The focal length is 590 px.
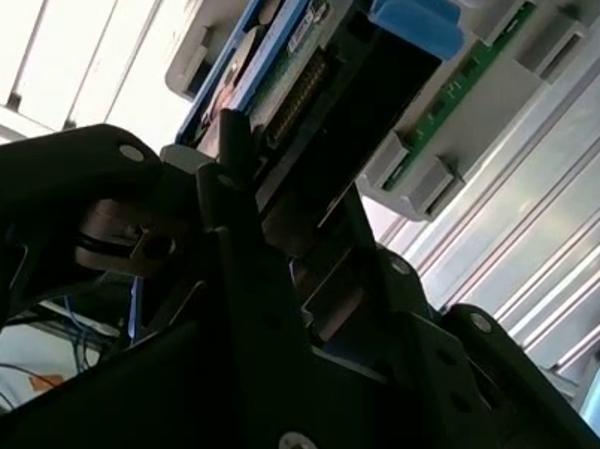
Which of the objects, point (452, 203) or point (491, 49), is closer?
point (491, 49)

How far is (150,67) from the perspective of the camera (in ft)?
1.22

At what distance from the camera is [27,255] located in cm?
9.2

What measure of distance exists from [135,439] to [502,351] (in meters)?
0.08

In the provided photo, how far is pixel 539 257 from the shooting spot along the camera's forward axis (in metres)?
0.46

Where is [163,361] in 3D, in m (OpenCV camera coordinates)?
(-0.018, 0.018, 0.078)

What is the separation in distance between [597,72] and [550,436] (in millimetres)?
346

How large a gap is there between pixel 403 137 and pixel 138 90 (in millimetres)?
176

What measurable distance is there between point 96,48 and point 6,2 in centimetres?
6.0

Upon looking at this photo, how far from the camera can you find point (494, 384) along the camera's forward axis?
0.12m

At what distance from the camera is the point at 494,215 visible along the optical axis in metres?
0.44

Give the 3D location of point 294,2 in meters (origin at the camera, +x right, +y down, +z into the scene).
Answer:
(-0.002, -0.061, 0.163)

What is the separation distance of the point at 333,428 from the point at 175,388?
21 millimetres

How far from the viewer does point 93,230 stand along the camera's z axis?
0.10 m

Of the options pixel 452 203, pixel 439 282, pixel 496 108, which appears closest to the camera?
pixel 496 108

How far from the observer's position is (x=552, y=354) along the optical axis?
51.4 cm

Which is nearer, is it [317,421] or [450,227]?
[317,421]

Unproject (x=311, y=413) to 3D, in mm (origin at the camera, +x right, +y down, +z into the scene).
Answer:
(1, 23, 73)

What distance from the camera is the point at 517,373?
115mm

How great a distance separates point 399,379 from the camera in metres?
0.10

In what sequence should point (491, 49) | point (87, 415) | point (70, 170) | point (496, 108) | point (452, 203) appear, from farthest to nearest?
point (452, 203) → point (496, 108) → point (491, 49) → point (70, 170) → point (87, 415)

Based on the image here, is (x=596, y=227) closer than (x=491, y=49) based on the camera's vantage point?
No

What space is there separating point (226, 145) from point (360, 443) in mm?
77
